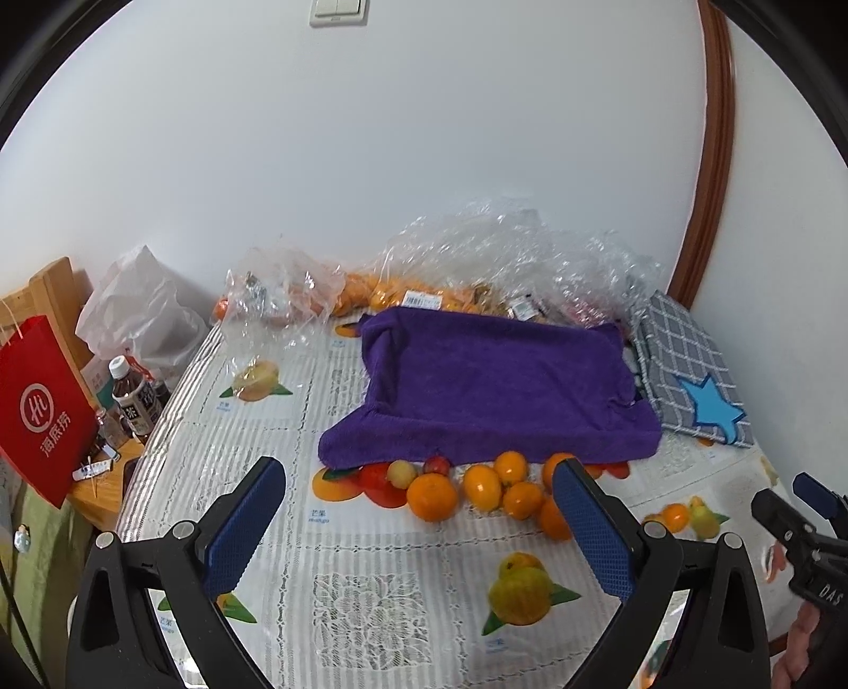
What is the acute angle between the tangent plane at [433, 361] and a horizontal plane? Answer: 1°
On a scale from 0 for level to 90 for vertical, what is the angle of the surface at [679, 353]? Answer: 20°
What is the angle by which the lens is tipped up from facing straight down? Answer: 55°
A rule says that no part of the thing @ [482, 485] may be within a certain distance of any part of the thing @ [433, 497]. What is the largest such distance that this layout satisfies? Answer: 0.013 meters
